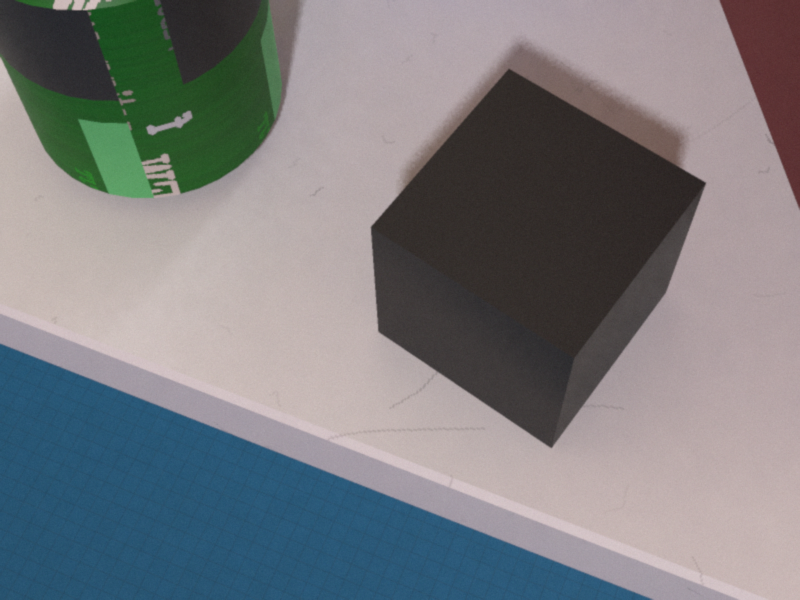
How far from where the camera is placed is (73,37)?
289 millimetres

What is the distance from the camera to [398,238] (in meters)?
0.287

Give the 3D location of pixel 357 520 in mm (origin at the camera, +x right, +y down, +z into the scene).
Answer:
(-43, 223, 1293)

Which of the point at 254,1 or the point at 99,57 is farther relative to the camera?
the point at 254,1

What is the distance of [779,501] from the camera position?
31.4 cm

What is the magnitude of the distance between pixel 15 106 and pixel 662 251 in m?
0.194

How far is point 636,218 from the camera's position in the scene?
0.946ft

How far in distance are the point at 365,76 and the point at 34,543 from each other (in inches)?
40.50

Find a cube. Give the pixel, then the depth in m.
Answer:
(530, 253), 0.285 m

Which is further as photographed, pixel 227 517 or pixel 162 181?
pixel 227 517

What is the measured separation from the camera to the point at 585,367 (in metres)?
0.294

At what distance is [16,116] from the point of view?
0.371 meters

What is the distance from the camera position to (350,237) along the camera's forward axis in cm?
35.0

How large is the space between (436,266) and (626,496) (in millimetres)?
80

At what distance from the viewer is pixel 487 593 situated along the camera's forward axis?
125.8 cm

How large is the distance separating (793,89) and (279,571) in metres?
1.010

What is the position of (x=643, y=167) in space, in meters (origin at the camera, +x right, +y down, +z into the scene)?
(0.056, -0.031, 0.294)

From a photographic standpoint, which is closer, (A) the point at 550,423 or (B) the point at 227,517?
(A) the point at 550,423
